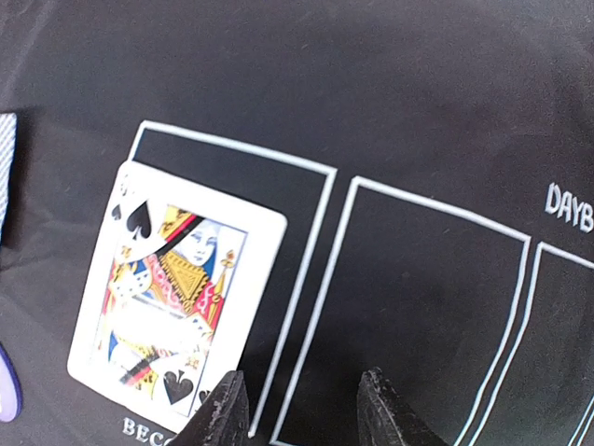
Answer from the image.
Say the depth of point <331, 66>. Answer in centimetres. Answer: 10.0 cm
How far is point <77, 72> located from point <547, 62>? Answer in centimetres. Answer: 20.5 cm
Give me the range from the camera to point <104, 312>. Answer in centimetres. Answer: 9.6 cm
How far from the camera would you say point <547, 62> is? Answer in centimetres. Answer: 9.9 cm
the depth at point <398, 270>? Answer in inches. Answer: 3.7 in
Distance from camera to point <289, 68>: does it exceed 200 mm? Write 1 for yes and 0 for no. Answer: 0
